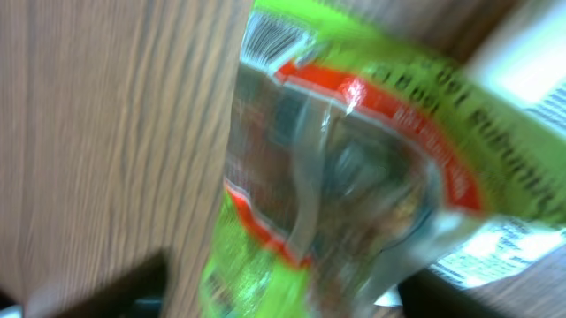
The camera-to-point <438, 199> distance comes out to 11.4 centimeters.
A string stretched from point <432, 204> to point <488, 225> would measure 2.1 centimeters.
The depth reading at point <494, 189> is 10.6 centimeters.
